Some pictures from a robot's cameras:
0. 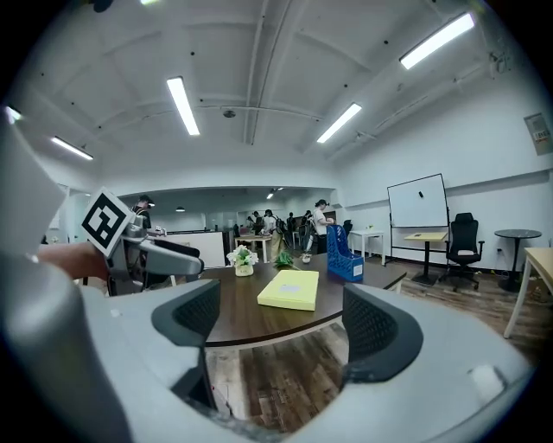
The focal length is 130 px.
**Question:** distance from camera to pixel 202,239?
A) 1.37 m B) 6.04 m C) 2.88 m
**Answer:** C)

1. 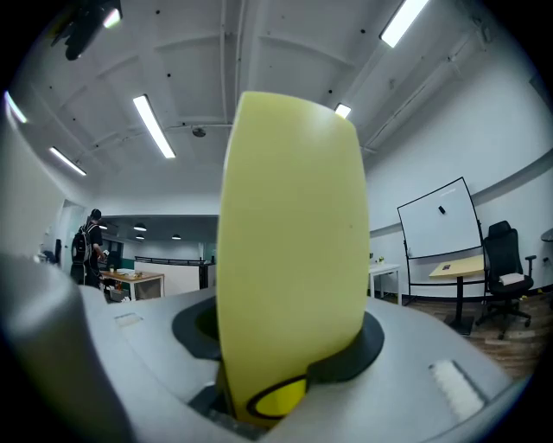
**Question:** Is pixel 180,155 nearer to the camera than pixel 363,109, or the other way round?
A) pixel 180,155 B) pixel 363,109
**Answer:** B)

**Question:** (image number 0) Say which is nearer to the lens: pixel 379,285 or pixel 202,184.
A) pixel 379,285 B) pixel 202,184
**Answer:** A)

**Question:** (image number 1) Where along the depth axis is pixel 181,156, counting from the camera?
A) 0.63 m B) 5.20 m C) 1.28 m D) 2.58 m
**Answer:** D)

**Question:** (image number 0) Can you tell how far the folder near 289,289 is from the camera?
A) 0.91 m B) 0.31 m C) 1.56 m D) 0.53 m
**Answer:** D)

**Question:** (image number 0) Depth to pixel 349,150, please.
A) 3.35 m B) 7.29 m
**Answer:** A)

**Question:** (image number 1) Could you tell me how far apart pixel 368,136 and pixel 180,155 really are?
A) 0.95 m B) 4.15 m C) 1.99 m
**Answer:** B)

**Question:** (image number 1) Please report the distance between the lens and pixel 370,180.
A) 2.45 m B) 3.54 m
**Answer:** A)

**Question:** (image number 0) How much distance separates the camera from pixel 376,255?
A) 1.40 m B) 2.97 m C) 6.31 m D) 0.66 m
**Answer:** B)

